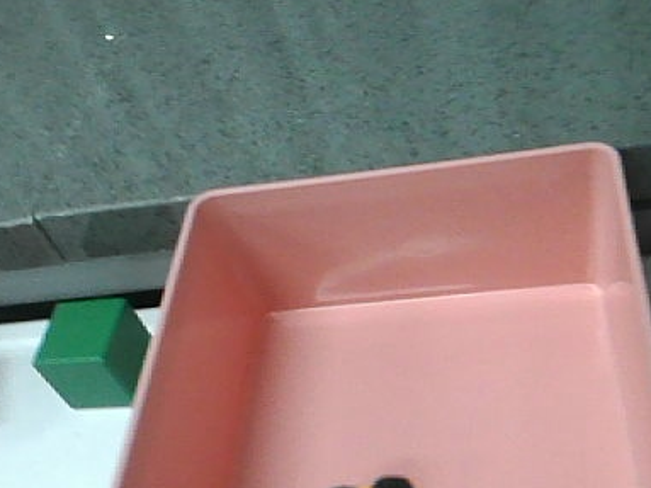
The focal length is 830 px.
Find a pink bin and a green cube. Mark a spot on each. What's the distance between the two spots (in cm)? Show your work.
Pink bin: at (434, 325), depth ≈ 51.2 cm
Green cube: at (90, 354), depth ≈ 50.5 cm
Offset across the image ≈ 20.9 cm
Depth offset = 51.2 − 50.5 = 0.7 cm
Distance = √(offset across the image² + depth offset²) = √(20.9² + 0.7²) = 20.9 cm
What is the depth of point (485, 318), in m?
0.505
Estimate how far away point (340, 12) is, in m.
0.518
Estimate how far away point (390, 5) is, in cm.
51.3
